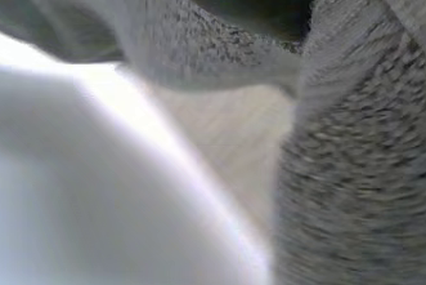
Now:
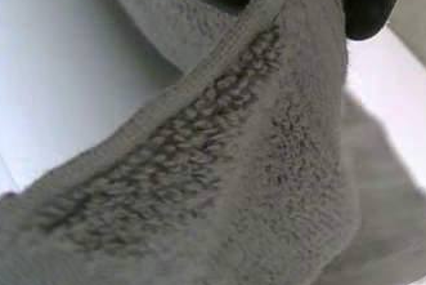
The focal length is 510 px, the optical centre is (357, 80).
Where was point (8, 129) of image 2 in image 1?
out of view
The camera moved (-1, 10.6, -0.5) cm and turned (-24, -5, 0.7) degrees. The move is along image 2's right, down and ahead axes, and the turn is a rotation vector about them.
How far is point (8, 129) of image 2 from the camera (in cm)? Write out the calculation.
In image 1: out of view, so can't triangulate
Depth by eye ≈ 25.3 cm
